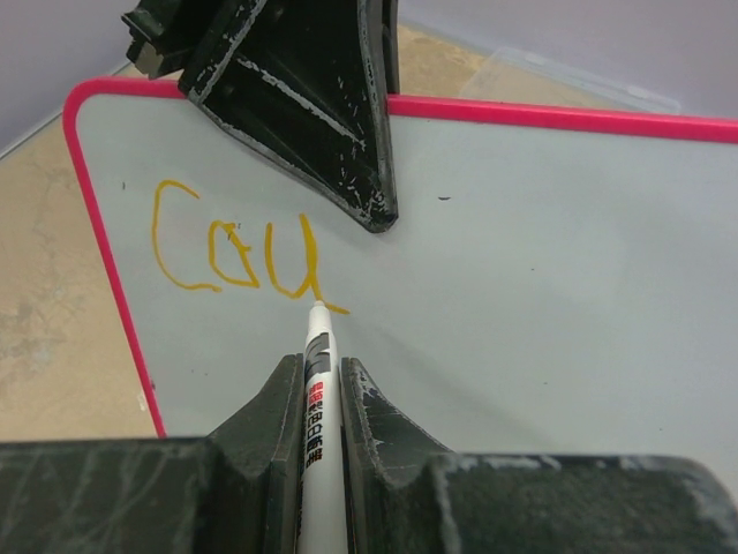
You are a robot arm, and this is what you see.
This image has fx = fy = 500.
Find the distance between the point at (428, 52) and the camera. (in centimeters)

About 61.2cm from the camera.

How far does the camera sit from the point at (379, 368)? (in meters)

Depth: 0.229m.

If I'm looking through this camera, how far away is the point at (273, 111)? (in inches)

That's 6.7in.

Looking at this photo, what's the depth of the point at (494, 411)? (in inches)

About 8.9in from the camera.

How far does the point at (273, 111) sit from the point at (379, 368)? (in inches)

My estimate is 4.8in.

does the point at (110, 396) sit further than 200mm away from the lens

yes

